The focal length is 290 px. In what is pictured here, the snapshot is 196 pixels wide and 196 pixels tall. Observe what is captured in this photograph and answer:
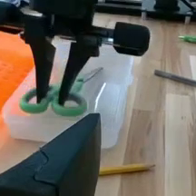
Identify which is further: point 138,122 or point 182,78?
point 182,78

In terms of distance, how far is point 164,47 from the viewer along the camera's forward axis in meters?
0.563

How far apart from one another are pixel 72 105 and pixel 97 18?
420mm

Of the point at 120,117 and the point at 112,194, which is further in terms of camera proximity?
the point at 120,117

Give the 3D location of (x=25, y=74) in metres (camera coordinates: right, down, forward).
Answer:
(-0.108, -0.036, 0.454)

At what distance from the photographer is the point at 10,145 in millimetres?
337

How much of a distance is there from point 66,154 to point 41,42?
0.257 metres

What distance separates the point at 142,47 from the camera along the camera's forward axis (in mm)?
310

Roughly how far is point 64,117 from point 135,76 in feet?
0.589

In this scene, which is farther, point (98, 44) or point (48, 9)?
point (98, 44)

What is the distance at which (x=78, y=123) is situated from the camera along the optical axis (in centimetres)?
9.8

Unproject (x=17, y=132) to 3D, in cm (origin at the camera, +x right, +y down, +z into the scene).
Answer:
(-8.7, 3.8, 33.8)

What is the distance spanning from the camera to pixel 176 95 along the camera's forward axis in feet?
1.385

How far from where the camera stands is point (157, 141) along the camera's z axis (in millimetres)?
342

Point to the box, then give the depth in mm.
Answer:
(105, 97), 407 mm

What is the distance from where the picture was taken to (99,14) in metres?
0.729

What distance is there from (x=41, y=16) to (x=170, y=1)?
0.475 m

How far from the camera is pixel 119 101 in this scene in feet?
1.311
